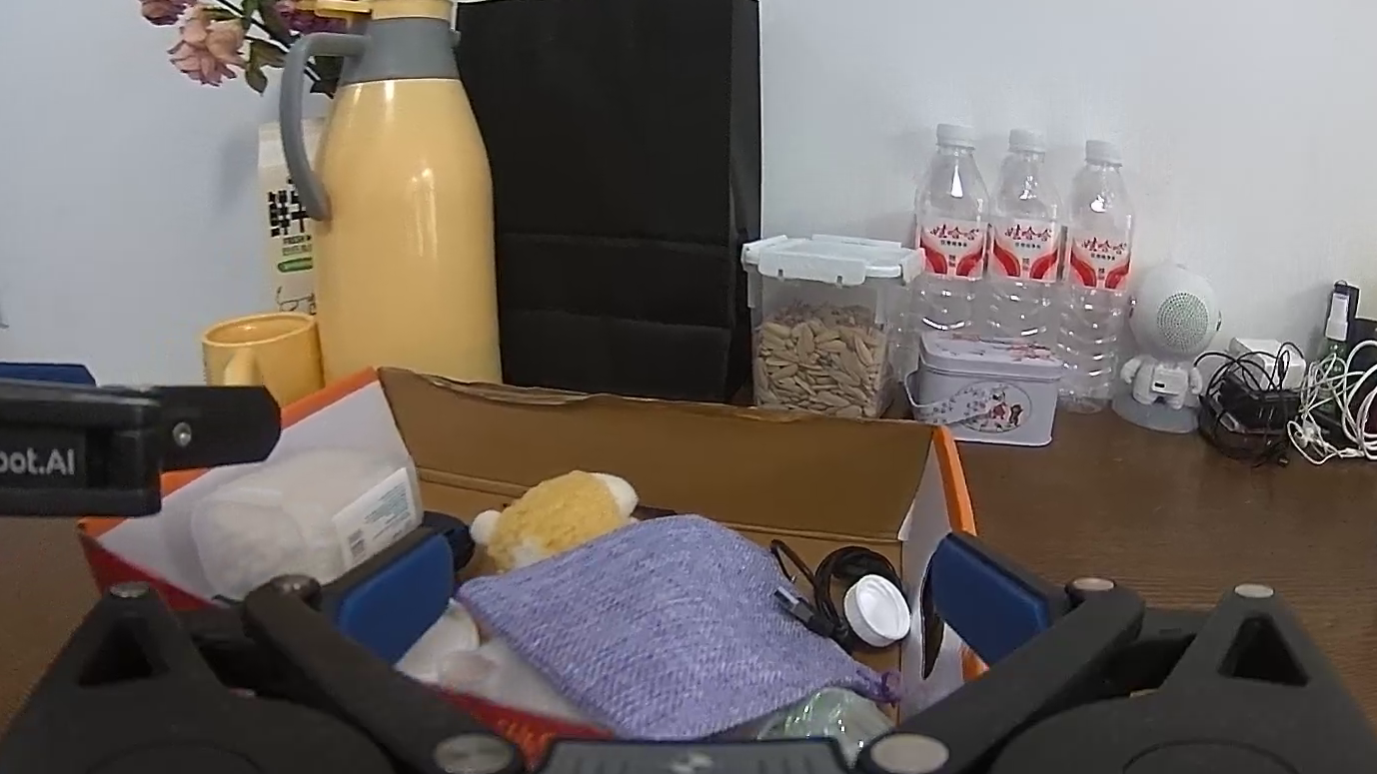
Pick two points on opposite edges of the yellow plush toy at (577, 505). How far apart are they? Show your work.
Actual size ~ 6.3 cm
Edges: (481, 546), (629, 484)
Size in pixels = sqrt((629 - 481)**2 + (546 - 484)**2) = 160 px
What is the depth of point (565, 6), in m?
0.54
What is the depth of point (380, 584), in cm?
10.4
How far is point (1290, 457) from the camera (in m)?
0.46
